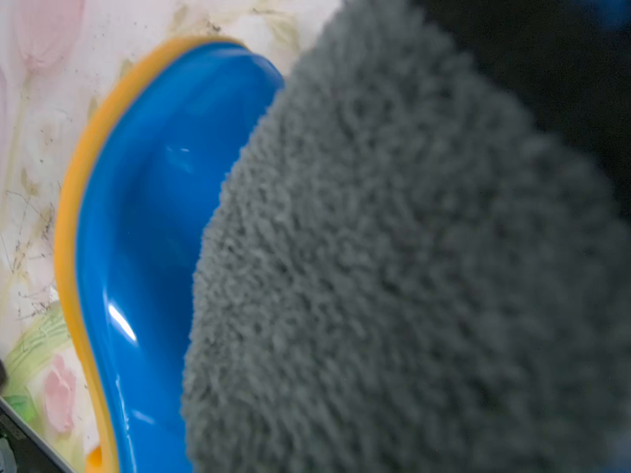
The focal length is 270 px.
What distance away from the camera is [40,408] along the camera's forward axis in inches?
8.78

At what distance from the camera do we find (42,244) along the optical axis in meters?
0.215

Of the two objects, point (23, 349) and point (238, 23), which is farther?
point (23, 349)

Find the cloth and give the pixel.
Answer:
(403, 266)

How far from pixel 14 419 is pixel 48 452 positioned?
5.8cm

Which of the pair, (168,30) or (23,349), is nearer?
(168,30)

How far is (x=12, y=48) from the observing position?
0.719 feet

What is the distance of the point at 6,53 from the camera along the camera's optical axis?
222 millimetres

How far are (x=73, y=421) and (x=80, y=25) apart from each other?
1.021 feet

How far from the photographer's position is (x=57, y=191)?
20.6 centimetres

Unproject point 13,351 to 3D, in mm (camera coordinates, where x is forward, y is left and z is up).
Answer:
(233, 302, -107)

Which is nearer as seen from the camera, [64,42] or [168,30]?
[168,30]

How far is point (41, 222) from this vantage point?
21.4 cm

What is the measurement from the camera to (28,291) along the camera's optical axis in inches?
8.76

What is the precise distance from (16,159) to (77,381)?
0.667ft

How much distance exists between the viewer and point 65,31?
0.646 feet

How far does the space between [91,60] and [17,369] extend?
0.283m

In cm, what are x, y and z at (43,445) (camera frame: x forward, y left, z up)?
(22.4, 25.5, -18.4)
